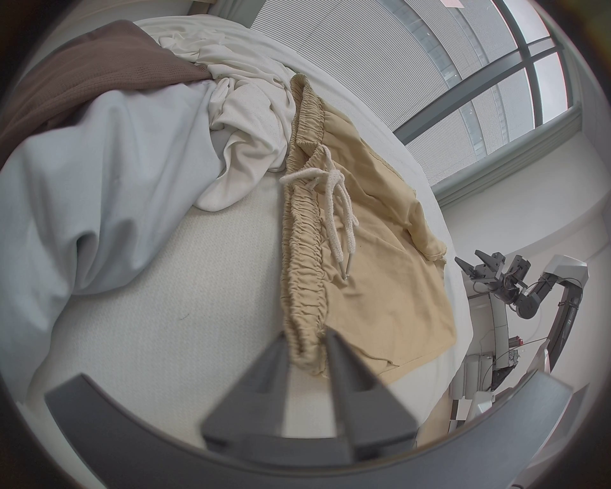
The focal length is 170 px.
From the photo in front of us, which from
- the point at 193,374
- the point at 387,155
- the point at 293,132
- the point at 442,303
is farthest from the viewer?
the point at 387,155

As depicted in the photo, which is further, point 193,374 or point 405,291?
point 405,291

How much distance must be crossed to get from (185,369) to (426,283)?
385mm

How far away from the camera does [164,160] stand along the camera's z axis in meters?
0.066

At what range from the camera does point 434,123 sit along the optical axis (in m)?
0.874

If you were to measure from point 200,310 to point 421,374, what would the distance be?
31.8cm

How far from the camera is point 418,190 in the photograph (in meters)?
0.562

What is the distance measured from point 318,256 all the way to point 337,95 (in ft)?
1.952

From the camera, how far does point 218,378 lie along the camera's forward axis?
0.070 meters

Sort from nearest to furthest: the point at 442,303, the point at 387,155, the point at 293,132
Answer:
the point at 293,132 → the point at 442,303 → the point at 387,155

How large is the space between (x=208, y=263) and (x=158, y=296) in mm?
37

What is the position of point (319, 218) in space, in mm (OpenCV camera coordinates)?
(10, -20, 126)

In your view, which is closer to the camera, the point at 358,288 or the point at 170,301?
the point at 170,301

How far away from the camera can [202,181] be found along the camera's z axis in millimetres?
89

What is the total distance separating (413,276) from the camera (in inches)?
8.64

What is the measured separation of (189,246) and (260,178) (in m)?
0.072

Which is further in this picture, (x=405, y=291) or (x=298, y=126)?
(x=405, y=291)

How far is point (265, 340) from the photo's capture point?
9.5 centimetres

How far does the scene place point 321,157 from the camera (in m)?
0.131

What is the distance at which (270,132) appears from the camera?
0.112 metres

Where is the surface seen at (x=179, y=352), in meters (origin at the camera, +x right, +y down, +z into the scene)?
(-0.069, 0.058, 0.065)

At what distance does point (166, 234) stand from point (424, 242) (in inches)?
14.44

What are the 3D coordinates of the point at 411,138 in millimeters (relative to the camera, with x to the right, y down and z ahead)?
(859, -858, 1045)
